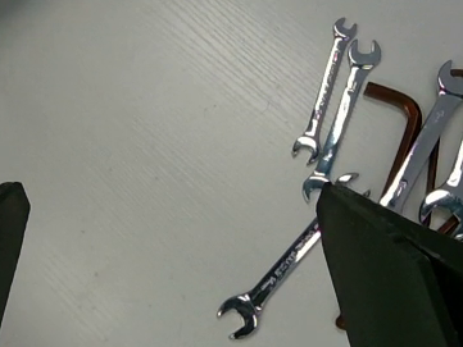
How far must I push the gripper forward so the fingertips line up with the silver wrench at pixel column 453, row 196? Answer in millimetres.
108 mm
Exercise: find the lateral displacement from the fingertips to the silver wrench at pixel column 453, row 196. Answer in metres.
Right: 0.20 m
